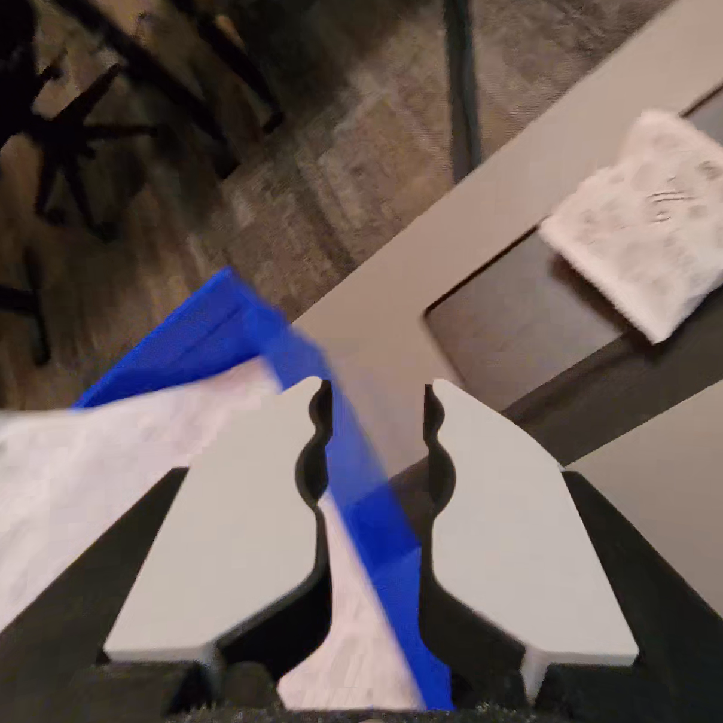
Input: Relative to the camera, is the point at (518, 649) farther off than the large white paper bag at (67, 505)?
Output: no
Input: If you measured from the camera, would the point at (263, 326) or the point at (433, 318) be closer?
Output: the point at (263, 326)
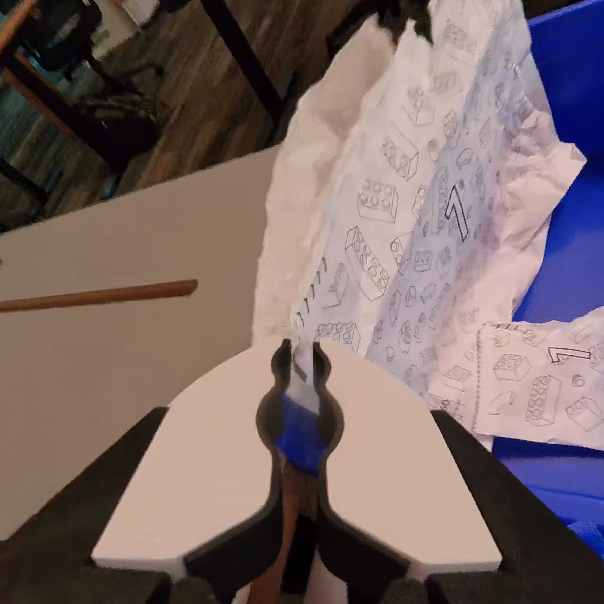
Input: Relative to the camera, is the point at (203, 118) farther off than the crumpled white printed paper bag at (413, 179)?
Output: yes
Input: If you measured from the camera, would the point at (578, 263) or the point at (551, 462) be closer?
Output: the point at (551, 462)
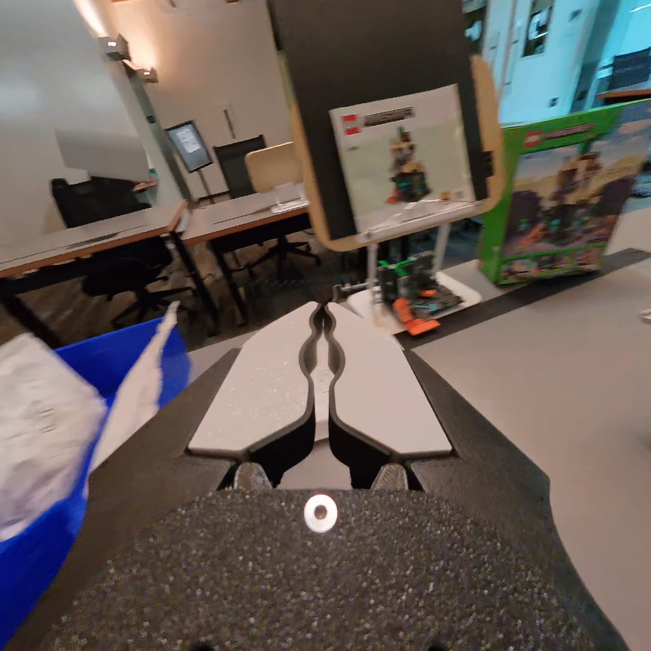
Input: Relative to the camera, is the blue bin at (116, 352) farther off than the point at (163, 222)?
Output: no
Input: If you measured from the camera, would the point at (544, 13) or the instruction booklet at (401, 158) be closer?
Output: the instruction booklet at (401, 158)
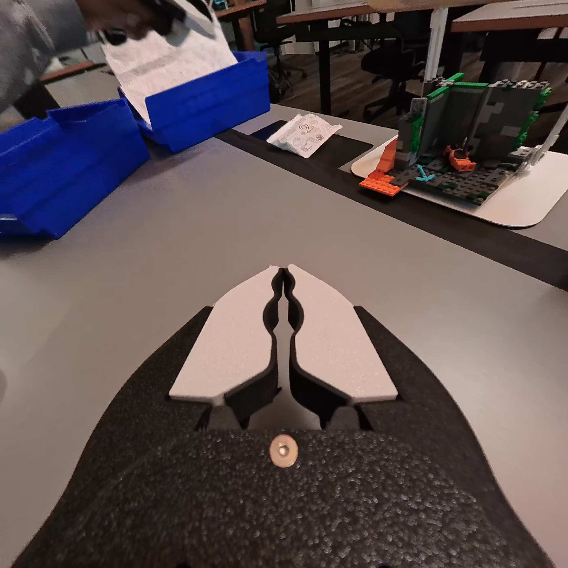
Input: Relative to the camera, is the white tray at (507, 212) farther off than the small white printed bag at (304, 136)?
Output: no
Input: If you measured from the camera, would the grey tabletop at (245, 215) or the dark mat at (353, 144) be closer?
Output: the grey tabletop
